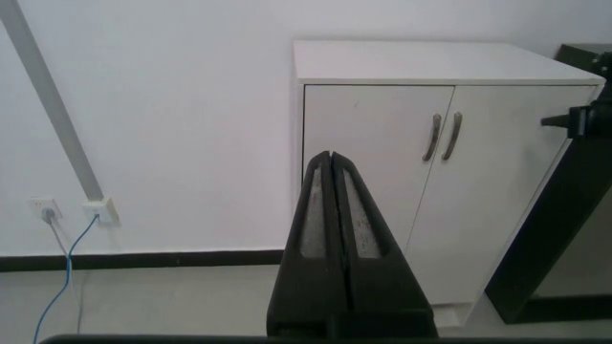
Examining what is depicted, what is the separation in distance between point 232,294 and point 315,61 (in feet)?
2.137

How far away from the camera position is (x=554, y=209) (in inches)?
24.86

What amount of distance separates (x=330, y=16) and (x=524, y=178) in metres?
0.427

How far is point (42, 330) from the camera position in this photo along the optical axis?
766 millimetres

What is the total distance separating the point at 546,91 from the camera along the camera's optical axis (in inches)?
16.75

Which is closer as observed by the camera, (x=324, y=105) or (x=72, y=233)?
(x=324, y=105)

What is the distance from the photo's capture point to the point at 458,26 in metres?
0.585

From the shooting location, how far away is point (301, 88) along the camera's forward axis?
1.279ft

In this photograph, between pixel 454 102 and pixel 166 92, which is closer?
pixel 454 102

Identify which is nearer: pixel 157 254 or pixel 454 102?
pixel 454 102

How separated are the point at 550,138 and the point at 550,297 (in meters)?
0.507

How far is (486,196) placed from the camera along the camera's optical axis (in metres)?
0.527

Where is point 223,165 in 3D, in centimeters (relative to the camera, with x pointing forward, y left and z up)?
(71.7, 18.8, 2.4)

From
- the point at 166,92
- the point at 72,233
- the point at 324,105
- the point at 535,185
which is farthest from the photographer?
the point at 72,233

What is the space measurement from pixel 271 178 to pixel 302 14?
355 millimetres

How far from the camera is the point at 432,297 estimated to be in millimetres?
698

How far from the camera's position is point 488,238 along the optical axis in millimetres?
589

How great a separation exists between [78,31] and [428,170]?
63.5cm

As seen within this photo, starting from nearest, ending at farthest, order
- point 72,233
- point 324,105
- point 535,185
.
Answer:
1. point 324,105
2. point 535,185
3. point 72,233

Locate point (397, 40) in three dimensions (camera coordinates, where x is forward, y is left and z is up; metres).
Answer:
(0.591, -0.172, 0.256)

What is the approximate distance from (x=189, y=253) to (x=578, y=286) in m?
0.943

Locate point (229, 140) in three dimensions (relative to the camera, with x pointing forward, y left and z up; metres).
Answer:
(0.682, 0.166, 0.077)

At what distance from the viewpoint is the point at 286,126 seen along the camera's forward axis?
0.670 meters
